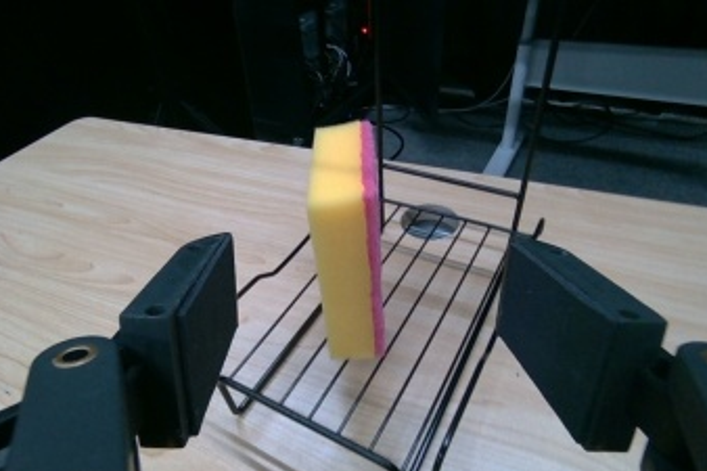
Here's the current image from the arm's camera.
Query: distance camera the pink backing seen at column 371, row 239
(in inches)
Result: 7.7 inches.
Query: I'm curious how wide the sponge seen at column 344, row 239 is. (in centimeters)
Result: 2.9 centimeters.
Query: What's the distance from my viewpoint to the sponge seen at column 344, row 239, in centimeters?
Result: 19.6 centimeters.
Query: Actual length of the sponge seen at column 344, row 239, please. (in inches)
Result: 4.8 inches.
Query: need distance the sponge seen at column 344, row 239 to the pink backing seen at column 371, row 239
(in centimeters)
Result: 1.2 centimeters.
